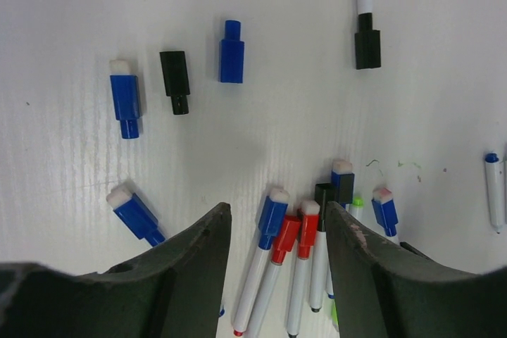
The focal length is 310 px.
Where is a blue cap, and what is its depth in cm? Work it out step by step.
Pixel: (232, 45)
Edge pixels: (230, 82), (233, 20)
Apparent size = sqrt((233 - 230)^2 + (82 - 20)^2) = 62 px
Physical size ≈ 3.3 cm
Distance = focal length * physical size / apparent size = 310 * 3.3 / 62 = 16.5 cm
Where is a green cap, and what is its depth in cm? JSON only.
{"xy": [358, 202], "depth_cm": 22.5}
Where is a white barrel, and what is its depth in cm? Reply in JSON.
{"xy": [302, 263], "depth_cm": 22.3}
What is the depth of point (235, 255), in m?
0.211
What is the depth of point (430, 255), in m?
0.273
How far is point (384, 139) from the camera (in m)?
0.226
